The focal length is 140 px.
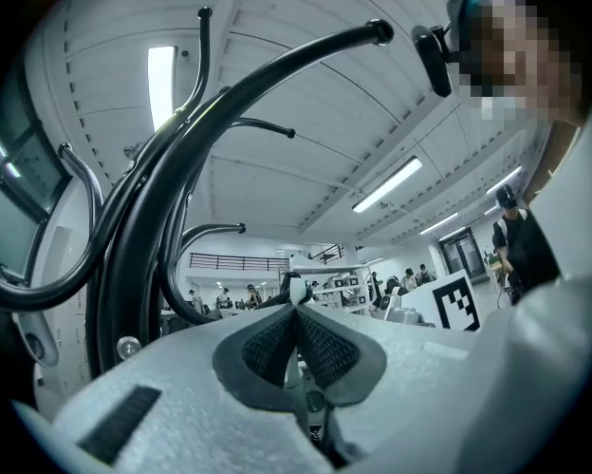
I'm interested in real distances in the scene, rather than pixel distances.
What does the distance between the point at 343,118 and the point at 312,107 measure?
0.353 meters

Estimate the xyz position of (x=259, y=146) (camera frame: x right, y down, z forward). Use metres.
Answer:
(-0.411, -1.017, 1.427)

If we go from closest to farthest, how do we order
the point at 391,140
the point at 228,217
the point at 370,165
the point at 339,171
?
the point at 391,140
the point at 370,165
the point at 339,171
the point at 228,217

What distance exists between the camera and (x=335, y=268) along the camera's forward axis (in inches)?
110.00

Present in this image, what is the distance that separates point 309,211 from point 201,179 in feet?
6.310

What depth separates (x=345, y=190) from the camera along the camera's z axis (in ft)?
6.841

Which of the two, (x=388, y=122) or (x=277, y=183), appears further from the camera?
(x=277, y=183)

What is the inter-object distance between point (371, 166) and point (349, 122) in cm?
67.1

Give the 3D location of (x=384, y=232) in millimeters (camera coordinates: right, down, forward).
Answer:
(2475, -125, 3635)

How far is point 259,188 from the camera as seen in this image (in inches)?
80.52

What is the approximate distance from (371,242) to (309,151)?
3270 mm

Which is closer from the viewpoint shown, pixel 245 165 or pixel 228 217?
pixel 245 165

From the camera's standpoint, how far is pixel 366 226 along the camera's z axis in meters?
3.514

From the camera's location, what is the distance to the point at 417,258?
359.4 centimetres

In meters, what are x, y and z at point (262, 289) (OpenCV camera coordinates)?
(-1.199, 1.871, 4.887)

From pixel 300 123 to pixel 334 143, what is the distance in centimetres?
47.8

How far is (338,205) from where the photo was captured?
2.379m

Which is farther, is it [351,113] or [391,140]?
[391,140]

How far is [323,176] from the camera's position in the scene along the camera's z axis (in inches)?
76.72

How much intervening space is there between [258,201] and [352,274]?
8.403 ft

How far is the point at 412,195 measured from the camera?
8.039 feet

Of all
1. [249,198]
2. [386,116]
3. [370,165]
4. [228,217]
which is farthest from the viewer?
[228,217]

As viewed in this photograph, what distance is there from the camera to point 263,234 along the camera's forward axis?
9.961 ft
